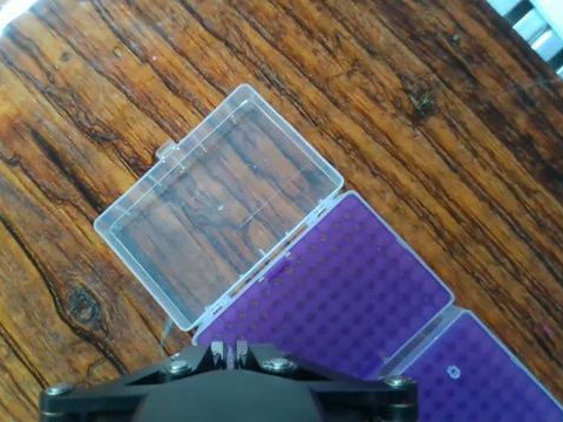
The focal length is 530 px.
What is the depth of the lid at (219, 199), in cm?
33.4
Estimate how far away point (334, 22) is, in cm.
33.8
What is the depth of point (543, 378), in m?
0.334
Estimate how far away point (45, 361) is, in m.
0.334
